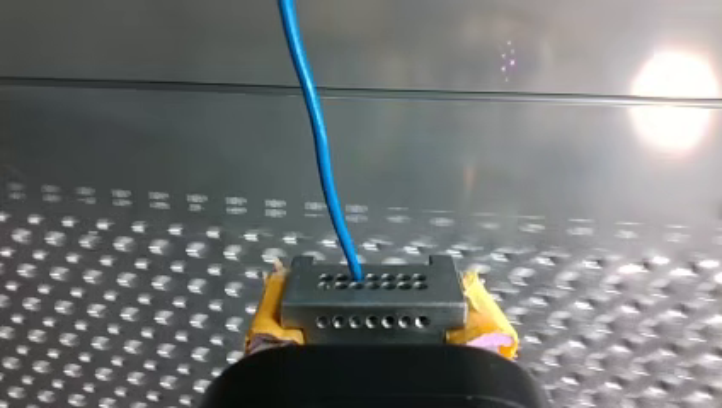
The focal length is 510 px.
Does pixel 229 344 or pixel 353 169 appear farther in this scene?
pixel 229 344

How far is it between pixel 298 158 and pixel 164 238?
0.275 ft

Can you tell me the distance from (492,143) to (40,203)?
22.9 centimetres

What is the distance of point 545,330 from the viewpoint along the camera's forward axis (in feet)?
0.796

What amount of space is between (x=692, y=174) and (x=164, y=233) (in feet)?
0.797

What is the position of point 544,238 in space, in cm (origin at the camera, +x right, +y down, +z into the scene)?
(8.1, 0.9, 23.0)

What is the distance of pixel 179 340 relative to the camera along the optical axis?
0.275 meters

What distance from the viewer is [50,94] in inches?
9.78

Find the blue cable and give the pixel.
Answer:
(315, 128)

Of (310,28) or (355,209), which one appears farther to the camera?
(355,209)

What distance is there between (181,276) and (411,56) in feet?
0.520

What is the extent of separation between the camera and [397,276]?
4.72 inches

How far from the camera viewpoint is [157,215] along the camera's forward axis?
10.15 inches

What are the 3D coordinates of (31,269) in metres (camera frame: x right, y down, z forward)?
(-0.179, 0.028, 0.278)

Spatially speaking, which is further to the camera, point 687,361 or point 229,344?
point 229,344

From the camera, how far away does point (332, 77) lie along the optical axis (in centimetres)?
22.5

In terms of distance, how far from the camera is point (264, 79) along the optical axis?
0.230 metres

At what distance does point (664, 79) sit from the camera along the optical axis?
8.05 inches
